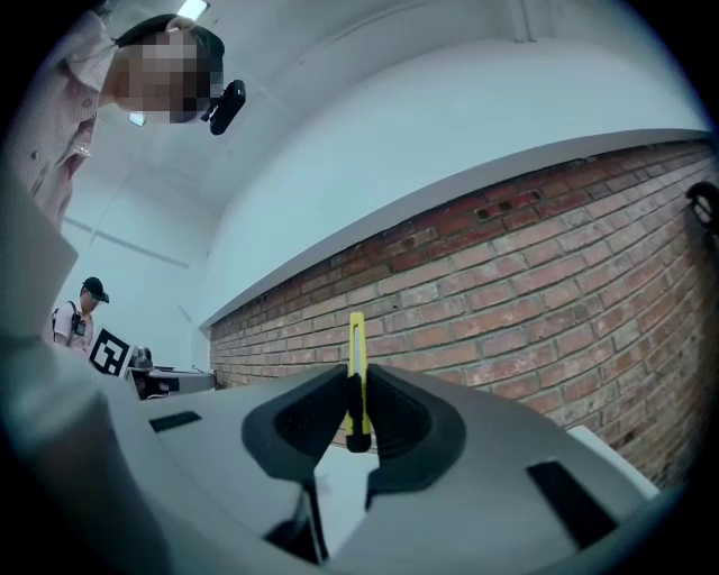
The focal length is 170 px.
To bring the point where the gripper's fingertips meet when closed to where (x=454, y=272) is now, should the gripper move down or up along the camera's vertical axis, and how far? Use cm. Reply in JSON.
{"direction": "up", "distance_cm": 8.7}

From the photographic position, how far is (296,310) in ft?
2.375

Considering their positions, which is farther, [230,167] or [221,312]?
[230,167]

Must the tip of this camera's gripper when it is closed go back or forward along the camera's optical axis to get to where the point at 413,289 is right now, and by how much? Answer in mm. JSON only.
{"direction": "forward", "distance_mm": 369}

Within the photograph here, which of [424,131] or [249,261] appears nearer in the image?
[424,131]

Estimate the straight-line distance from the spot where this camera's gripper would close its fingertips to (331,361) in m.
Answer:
0.507

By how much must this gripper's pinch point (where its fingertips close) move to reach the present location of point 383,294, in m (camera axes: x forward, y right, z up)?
(0.416, 0.077, 0.022)

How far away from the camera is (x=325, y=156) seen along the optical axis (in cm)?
70.7

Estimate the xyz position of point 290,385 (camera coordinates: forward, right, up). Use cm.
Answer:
(7.3, -3.5, -5.0)

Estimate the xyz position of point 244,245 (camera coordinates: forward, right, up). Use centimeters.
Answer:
(95.4, -75.6, 25.6)

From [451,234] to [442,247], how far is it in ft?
0.168

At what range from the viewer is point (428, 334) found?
0.422m

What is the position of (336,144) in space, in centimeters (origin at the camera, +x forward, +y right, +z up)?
(69.3, -12.3, 69.9)

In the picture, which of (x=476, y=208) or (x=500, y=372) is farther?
(x=476, y=208)

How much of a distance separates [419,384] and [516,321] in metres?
0.418

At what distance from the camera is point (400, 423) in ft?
0.225

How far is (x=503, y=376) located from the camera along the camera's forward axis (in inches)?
11.70

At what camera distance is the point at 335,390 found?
0.089 metres

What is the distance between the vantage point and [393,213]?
465 millimetres

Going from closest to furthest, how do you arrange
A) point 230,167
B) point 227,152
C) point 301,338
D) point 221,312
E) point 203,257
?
point 301,338, point 221,312, point 227,152, point 230,167, point 203,257

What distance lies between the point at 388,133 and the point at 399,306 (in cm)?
65.0

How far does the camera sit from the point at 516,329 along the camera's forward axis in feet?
1.020

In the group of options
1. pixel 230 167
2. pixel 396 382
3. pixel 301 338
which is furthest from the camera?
pixel 230 167

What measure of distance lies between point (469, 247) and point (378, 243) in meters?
0.295

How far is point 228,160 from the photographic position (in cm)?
141.1

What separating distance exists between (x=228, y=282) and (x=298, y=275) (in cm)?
61.5

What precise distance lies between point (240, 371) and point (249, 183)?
5.943 ft
